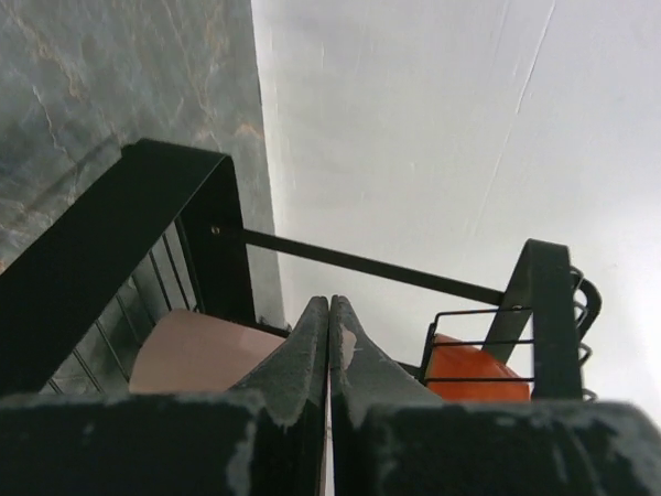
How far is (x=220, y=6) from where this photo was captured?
0.344 metres

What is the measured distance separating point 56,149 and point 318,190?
362mm

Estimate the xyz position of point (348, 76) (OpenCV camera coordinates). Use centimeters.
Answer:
(1.7, -16.2, 45.0)

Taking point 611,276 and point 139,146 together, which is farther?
point 611,276

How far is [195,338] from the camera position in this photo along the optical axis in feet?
0.993

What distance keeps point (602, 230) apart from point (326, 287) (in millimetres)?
367

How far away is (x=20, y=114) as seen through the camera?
20.4 cm

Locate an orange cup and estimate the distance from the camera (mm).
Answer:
(464, 362), 254 mm

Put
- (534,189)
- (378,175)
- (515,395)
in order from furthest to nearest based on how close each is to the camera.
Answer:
1. (378,175)
2. (534,189)
3. (515,395)

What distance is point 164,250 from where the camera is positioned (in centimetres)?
30.8

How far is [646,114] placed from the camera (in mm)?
397

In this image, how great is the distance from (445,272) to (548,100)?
0.262 m

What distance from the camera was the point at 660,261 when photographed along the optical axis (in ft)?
1.664

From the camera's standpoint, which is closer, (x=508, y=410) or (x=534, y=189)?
(x=508, y=410)

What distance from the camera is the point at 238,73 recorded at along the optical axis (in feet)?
1.303

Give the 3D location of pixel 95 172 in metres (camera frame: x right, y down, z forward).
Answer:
(-0.128, -0.041, 0.258)

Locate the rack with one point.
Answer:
(190, 201)

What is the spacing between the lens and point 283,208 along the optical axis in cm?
59.5

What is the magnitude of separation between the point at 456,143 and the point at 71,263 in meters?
0.379
